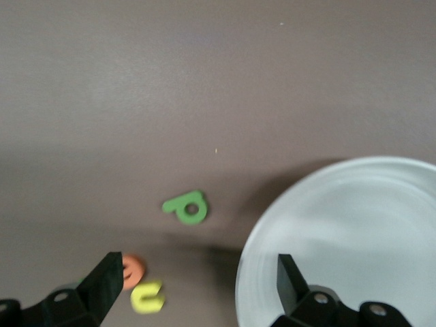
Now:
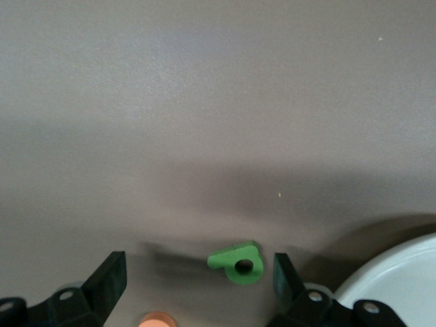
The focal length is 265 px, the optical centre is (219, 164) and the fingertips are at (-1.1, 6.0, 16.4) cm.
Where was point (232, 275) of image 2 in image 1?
[183, 217]
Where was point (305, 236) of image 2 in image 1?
[237, 184]
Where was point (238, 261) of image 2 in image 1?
[186, 205]
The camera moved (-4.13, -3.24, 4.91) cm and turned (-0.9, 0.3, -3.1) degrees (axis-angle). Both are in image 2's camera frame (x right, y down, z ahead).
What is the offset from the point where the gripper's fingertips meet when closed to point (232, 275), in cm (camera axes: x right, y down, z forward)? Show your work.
Same point in image 1: (183, 217)
Lens distortion: small
With the camera's turn undone = (183, 217) rotated by (0.9, -0.3, 3.1) degrees = (179, 211)
Parallax in y = 211 - 275 = -64 px
Pixels from centre = 211 - 164 = 47 px
Depth = (focal length * move down - pixels from centre * move ahead) / parallax = (265 * (-3.24) - 47 * 4.91) / (-64) = (-858.6 - 230.77) / (-64) = -1089.37 / (-64) = 17.0 cm
Right of the camera = (x - centre x) * depth / focal length = (232 - 219) * 17.0 / 265 = 0.8 cm
Down from the camera = (y - centre y) * depth / focal length = (275 - 164) * 17.0 / 265 = 7.1 cm
Offset = (right, down, depth) - fingertips = (0.8, 7.1, 17.0) - (-1.1, 6.0, 16.4) = (1.9, 1.1, 0.6) cm
Would the fingertips close on that exact spot? maybe
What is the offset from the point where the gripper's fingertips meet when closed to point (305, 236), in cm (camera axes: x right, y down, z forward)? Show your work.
Same point in image 1: (237, 184)
Lens distortion: small
With the camera's turn undone = (237, 184) rotated by (0.9, -0.3, 3.1) degrees = (235, 181)
Parallax in x = 235 - 305 = -70 px
Pixels from centre = 235 - 219 = 16 px
Depth = (focal length * move right - pixels from centre * move ahead) / parallax = (265 * (-4.13) - 16 * 4.91) / (-70) = (-1094.45 - 78.56) / (-70) = -1173.01 / (-70) = 16.8 cm
Right of the camera = (x - centre x) * depth / focal length = (305 - 219) * 16.8 / 265 = 5.5 cm
Down from the camera = (y - centre y) * depth / focal length = (236 - 164) * 16.8 / 265 = 4.6 cm
Offset = (right, down, depth) - fingertips = (5.5, 4.6, 16.8) - (-1.1, 6.0, 16.4) = (6.6, -1.4, 0.4) cm
Would the fingertips close on that exact spot? no
